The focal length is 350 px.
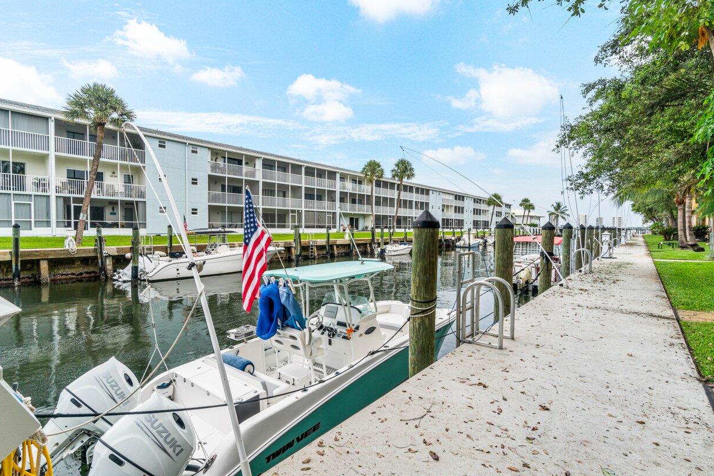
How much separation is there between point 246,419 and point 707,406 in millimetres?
4586

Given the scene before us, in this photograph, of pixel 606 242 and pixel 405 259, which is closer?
pixel 606 242

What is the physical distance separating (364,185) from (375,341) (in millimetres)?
43762

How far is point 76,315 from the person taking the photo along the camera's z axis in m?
12.5

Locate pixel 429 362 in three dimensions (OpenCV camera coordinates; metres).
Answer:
(0.91, 1.55, 4.35)

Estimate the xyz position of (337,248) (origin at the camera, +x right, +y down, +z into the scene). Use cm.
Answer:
(-193, 104, 3426)

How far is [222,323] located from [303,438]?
28.3 ft

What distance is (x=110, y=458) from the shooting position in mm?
2894

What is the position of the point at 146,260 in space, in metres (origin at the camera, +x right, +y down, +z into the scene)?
(-11.63, 1.23, 19.32)

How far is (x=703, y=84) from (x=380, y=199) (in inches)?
1744

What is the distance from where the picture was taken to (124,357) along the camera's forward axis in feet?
29.4

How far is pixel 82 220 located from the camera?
22.0 metres

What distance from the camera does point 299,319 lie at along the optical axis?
16.3ft

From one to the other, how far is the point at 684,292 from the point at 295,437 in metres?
9.92

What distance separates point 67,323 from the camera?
11567 millimetres

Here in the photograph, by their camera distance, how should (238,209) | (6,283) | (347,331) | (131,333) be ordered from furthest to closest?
1. (238,209)
2. (6,283)
3. (131,333)
4. (347,331)

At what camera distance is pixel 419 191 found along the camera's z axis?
6107cm

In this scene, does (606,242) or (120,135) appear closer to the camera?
(606,242)

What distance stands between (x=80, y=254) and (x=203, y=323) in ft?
41.8

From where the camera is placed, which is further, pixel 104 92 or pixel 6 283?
pixel 104 92

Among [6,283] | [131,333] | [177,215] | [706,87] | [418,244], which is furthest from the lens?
[6,283]

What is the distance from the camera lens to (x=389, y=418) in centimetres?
306

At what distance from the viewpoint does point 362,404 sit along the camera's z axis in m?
5.25
